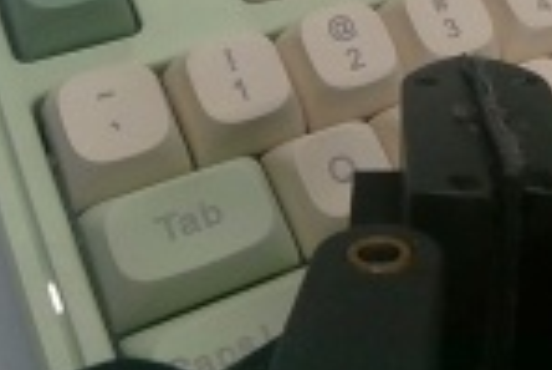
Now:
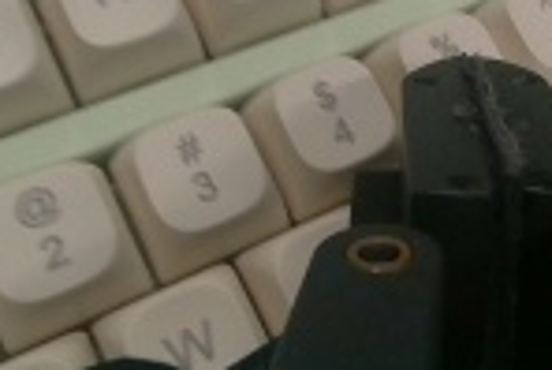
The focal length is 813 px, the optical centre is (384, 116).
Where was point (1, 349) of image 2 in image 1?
[311, 127]
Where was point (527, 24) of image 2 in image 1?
out of view
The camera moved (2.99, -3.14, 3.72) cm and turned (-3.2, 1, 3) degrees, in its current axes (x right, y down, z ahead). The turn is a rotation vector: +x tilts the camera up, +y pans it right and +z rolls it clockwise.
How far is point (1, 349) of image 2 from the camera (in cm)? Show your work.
Same point in image 1: (311, 127)
Lens distortion: small
Without the rotation = (311, 127) rotated by (3.2, -1, -3) degrees = (296, 86)
Parallax in x = 296 − 1 = 295 px
Pixels from centre = 296 − 384 = -88 px
Depth = (focal length × move right − pixels from centre × move ahead) / parallax = (813 × 2.99 − (-88) × 3.72) / 295 = (2430.87 − (-327.36)) / 295 = 2758.23 / 295 = 9.3 cm
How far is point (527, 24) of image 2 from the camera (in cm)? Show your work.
Same point in image 1: out of view, so can't triangulate
Depth ≈ 11.9 cm
